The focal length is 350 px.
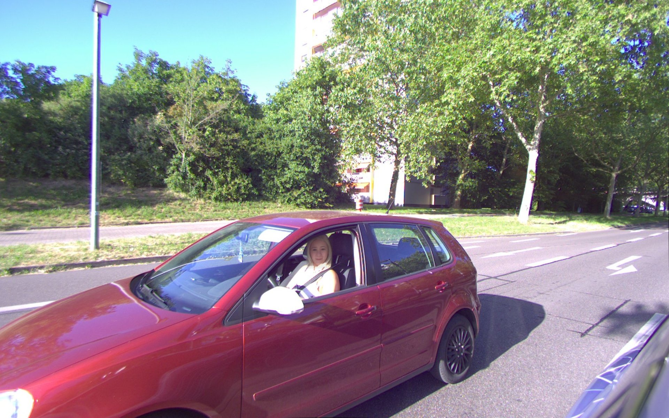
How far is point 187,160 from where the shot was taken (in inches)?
760

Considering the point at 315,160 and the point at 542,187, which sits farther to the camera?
the point at 542,187

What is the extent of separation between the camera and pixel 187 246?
117 inches

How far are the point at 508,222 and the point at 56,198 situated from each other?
24191 mm

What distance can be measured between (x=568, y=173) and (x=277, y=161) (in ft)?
147

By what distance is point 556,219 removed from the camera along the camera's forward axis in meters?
26.5

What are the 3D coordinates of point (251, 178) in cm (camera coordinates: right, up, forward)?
(-501, 164, 2202)

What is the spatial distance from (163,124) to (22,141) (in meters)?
6.46

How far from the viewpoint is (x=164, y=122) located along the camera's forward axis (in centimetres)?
1876

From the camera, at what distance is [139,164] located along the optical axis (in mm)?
19193

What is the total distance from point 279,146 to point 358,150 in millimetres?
5052

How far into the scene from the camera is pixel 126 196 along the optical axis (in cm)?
1748

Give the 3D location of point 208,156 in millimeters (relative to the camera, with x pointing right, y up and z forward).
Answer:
(-7377, 2801, 20941)

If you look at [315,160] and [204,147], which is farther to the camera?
[315,160]

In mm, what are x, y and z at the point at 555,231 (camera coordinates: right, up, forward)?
(13074, -1451, 20074)

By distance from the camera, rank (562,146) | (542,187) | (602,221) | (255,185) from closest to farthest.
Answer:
(255,185)
(602,221)
(542,187)
(562,146)

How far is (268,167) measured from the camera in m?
22.4

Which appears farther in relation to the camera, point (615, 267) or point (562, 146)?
point (562, 146)

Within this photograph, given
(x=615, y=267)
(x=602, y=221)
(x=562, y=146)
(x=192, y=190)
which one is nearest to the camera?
(x=615, y=267)

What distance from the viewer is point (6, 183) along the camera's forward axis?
53.3ft

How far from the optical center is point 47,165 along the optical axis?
17.2 m

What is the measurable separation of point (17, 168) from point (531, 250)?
22.7 metres

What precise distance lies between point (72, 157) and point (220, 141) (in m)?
7.32
